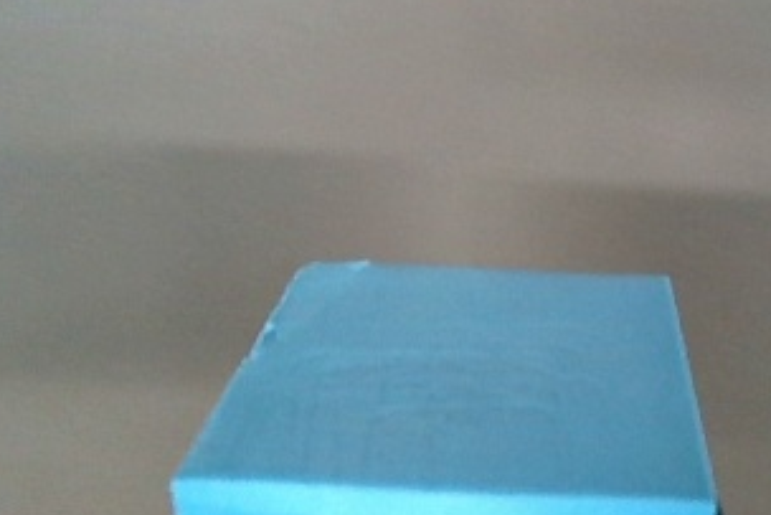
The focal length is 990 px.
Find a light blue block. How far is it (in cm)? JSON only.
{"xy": [445, 503], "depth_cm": 10.5}
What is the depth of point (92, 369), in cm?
28.0
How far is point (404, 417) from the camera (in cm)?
11.7
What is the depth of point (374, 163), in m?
0.269
